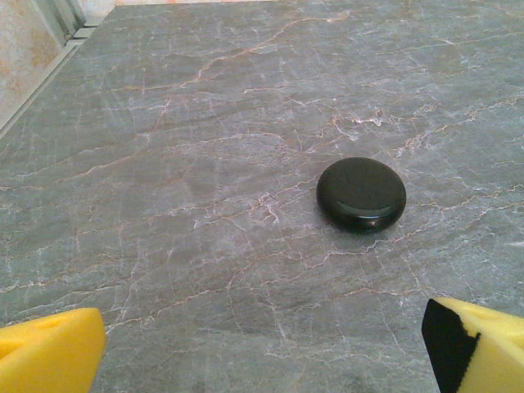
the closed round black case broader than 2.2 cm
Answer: Yes.
